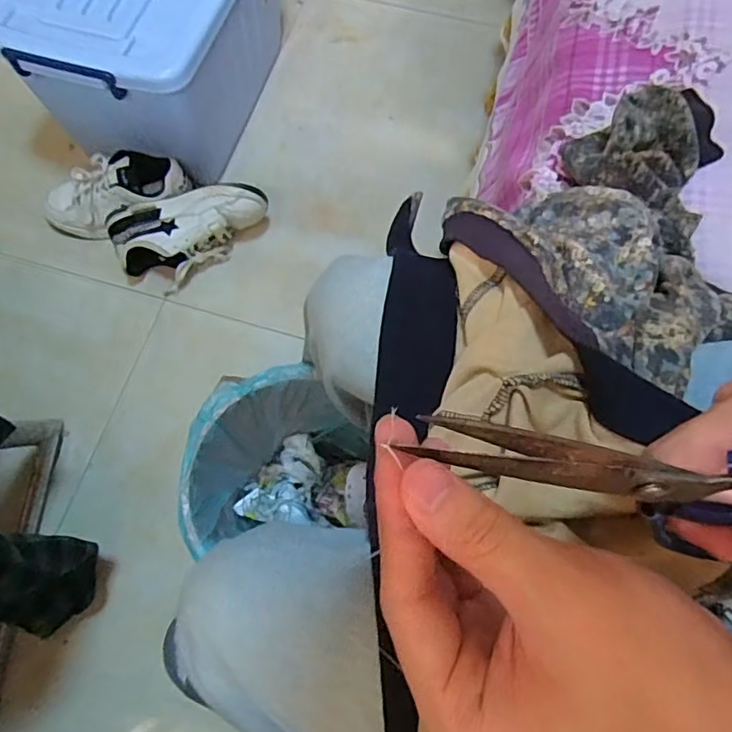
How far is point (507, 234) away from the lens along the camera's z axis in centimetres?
38.0

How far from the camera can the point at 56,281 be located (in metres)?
1.003

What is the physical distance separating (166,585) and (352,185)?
75.6 centimetres

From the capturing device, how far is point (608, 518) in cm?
31.5

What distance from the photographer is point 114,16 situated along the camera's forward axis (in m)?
0.803

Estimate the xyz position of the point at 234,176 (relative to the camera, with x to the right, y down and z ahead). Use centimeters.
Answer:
(-23.9, -34.4, 103.2)

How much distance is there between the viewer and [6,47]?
2.565 ft

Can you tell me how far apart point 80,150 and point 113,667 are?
89.4 centimetres

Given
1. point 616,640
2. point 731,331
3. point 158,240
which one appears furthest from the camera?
point 158,240

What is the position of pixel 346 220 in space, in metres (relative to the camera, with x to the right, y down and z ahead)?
(-0.036, -0.268, 1.047)

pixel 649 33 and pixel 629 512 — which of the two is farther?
pixel 649 33

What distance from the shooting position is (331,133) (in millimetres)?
1108

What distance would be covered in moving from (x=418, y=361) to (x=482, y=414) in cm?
14.6

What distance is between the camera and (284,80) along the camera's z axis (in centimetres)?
112.6

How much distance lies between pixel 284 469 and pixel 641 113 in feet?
2.019

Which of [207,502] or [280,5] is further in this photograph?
[280,5]

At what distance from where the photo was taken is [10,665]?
785mm

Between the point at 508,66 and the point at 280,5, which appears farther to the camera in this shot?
the point at 280,5

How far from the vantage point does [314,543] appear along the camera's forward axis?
0.371 metres

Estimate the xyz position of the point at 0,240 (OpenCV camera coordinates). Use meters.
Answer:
(-0.658, -0.225, 1.022)

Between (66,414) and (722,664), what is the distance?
0.953 meters

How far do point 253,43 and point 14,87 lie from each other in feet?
1.406

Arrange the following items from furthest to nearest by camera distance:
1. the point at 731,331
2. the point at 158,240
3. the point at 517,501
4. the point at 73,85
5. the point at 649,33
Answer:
1. the point at 158,240
2. the point at 73,85
3. the point at 649,33
4. the point at 731,331
5. the point at 517,501
